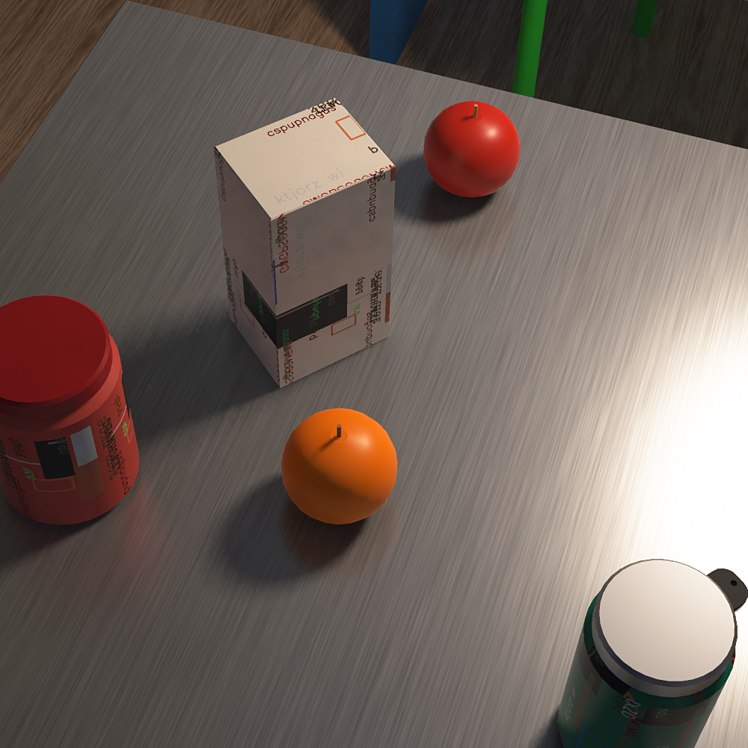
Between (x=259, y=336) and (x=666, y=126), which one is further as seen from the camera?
(x=666, y=126)

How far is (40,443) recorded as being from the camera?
0.803 m

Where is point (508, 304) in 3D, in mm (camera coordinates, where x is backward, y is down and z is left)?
(-990, -48, -91)

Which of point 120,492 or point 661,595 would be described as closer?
point 661,595

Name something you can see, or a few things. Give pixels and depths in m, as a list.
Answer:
- jar (648, 660): 0.685 m

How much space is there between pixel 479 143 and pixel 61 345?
1.131 feet

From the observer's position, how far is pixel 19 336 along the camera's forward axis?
809 millimetres

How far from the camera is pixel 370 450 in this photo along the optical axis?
84.5 cm

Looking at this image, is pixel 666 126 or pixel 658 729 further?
pixel 666 126

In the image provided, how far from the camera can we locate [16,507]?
0.875 metres

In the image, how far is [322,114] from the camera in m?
0.868

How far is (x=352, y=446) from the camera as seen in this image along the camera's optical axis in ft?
2.762

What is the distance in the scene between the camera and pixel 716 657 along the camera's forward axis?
2.254ft

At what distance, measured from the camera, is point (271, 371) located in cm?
94.5

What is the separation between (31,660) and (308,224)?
29.4 centimetres

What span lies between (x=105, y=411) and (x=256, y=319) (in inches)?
5.73

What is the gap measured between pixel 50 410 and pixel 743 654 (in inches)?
16.34

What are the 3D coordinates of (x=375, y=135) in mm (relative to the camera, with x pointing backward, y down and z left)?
(-1087, -178, -1)
